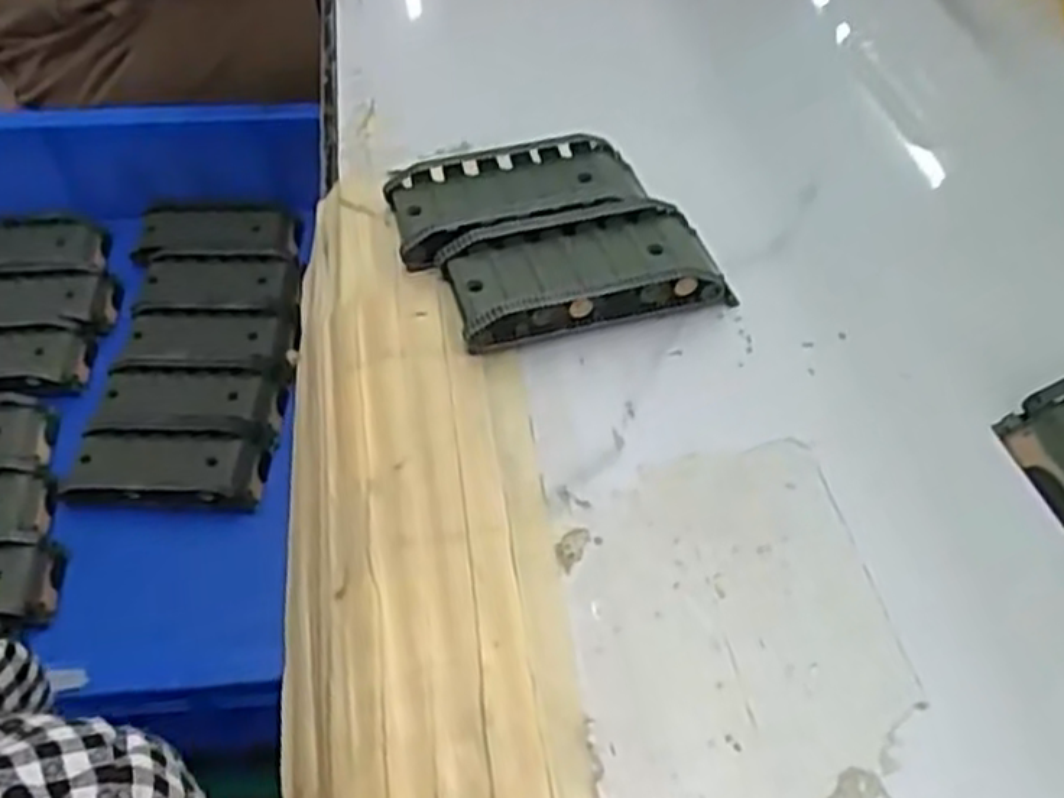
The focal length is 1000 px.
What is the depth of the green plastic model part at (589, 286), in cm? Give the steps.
Edges: (454, 297), (707, 250)
Actual size ~ 9.0 cm
Size in pixels = sqrt((707 - 454)**2 + (297 - 250)**2) = 257 px
Distance = focal length * actual size / size in pixels = 1000 * 9.0 / 257 = 35.0 cm
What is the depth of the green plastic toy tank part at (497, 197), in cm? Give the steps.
Edges: (396, 223), (618, 151)
Actual size ~ 8.8 cm
Size in pixels = sqrt((618 - 396)**2 + (223 - 151)**2) = 233 px
Distance = focal length * actual size / size in pixels = 1000 * 8.8 / 233 = 37.8 cm
